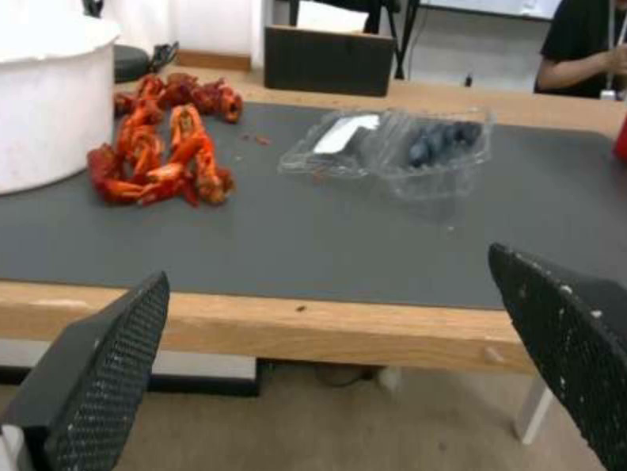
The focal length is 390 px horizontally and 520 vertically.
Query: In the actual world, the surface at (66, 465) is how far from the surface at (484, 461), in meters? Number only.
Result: 1.252
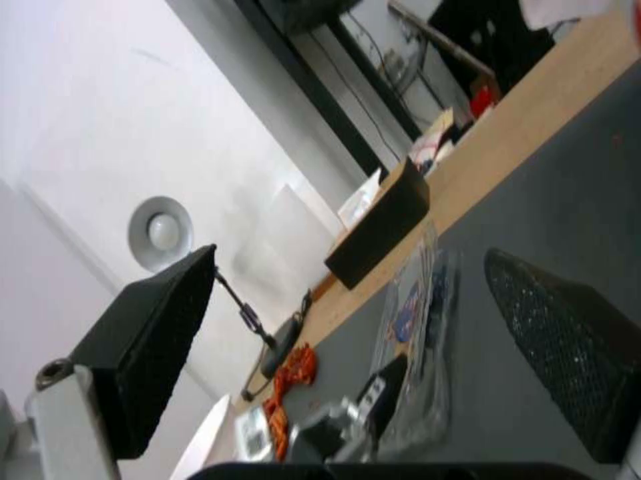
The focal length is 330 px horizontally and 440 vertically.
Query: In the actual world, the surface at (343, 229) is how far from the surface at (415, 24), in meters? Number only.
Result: 1.948
